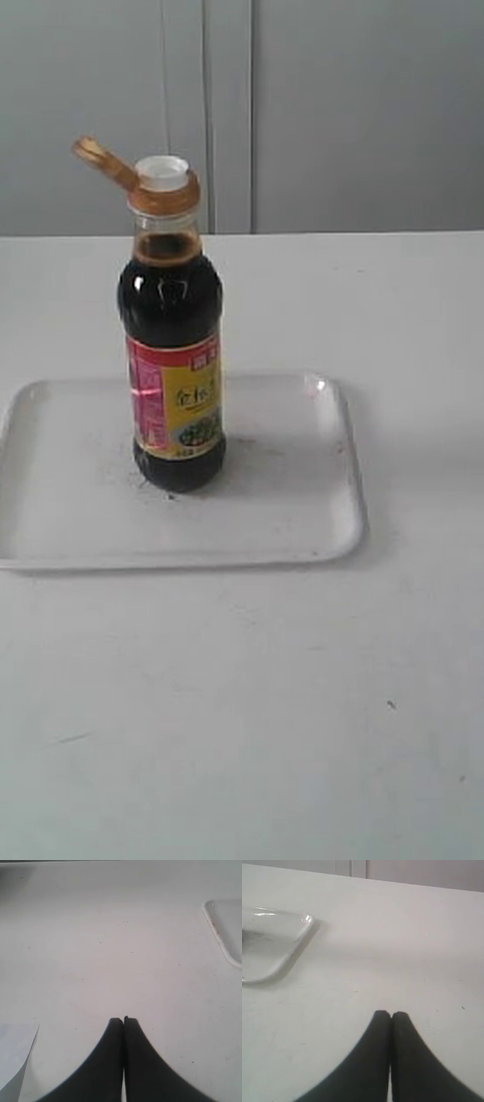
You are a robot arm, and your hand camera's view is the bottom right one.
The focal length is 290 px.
Q: On which side, left or right, of the fingers is the tray near (x=266, y=952)?
A: left
Q: Approach-axis distance from fingertips to the tray near (x=266, y=952), please.
A: approximately 11.9 inches
